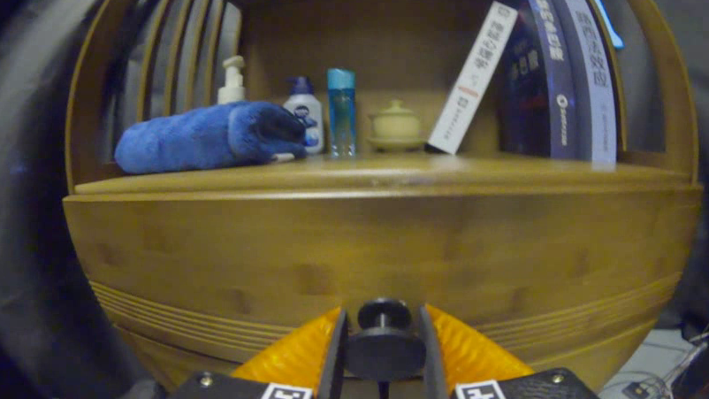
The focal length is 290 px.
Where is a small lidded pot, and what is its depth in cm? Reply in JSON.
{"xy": [395, 126], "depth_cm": 36.4}
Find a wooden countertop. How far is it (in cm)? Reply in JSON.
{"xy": [484, 172], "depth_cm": 14.0}
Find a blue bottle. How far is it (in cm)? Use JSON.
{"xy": [341, 112], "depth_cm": 38.2}
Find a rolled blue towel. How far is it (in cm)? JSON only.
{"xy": [204, 136], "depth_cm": 18.5}
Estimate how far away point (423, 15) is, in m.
0.418
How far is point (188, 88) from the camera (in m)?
0.296
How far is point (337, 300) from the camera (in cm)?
14.5
